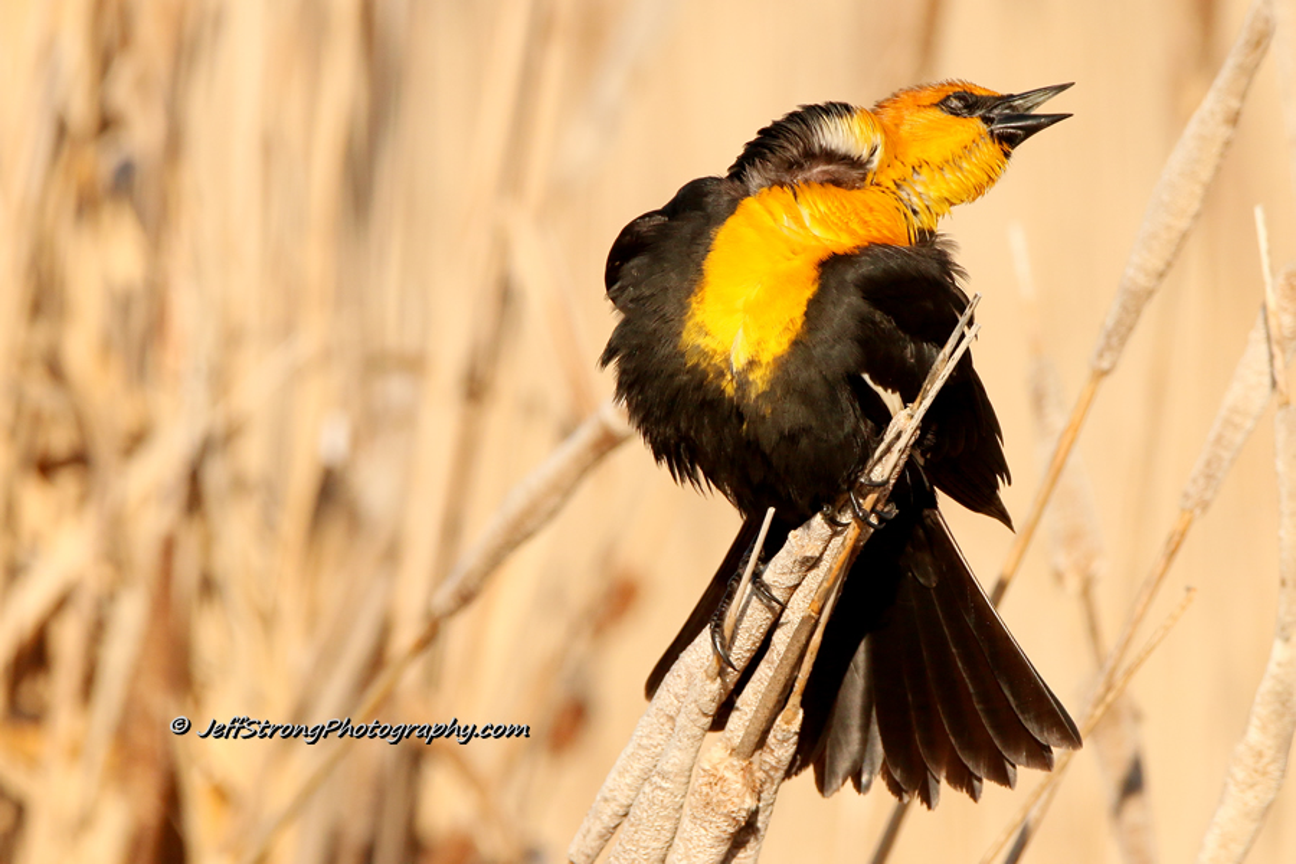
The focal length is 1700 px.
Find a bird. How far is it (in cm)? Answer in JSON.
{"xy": [818, 396], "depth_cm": 41.2}
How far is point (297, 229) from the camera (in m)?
0.539
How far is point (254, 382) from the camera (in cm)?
54.1
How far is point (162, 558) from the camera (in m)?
0.530
